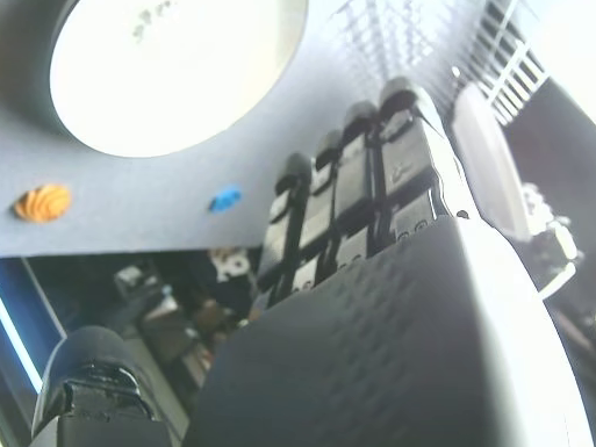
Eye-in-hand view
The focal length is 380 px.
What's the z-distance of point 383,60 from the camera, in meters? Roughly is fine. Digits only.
0.53
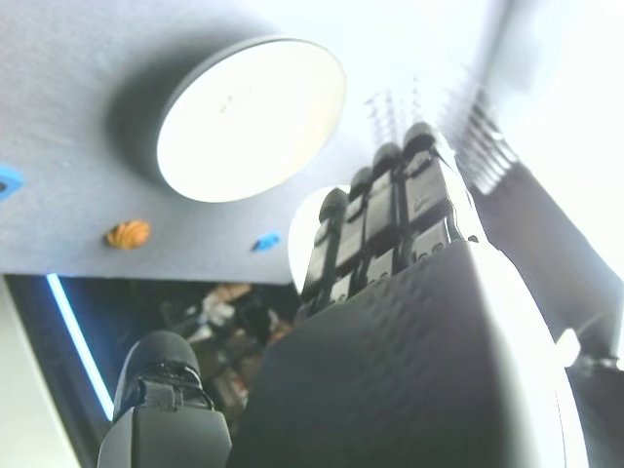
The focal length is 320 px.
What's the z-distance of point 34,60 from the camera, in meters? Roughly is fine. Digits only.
0.17
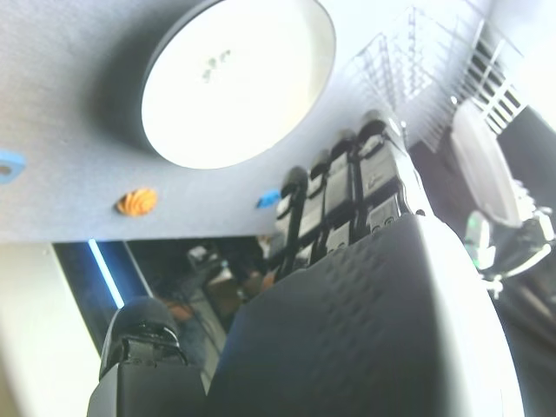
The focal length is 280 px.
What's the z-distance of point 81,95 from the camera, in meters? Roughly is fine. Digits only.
0.20
